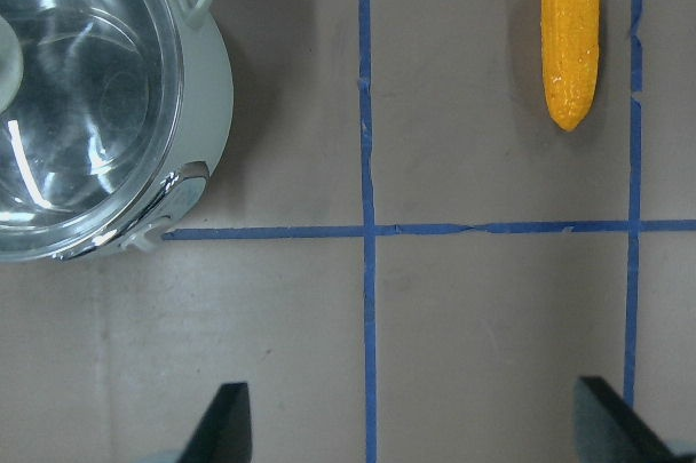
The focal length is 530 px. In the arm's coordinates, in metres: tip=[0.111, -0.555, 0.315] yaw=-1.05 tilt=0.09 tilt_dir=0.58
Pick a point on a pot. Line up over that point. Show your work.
Pot: at (116, 71)
Spot straight below the gripper: (385, 257)
Offset right in the image: about -0.205 m
Offset up in the image: about 0.156 m
Image right, in the arm's axes = (cos(yaw), sin(yaw)) = (cos(-1.05), sin(-1.05)) = (0.498, -0.867)
Image up, in the arm's axes = (-sin(yaw), cos(yaw)) = (0.867, 0.498)
Move = offset right * image right + offset up * image up = -0.205 * (0.498, -0.867) + 0.156 * (0.867, 0.498) = (0.033, 0.255) m
Goal = tip + move = (0.111, -0.555) + (0.033, 0.255) = (0.144, -0.300) m
Length of the move = sqrt(0.033^2 + 0.255^2) = 0.257 m
Lined up already (within 0.02 m)? 0.257 >= 0.02, so no
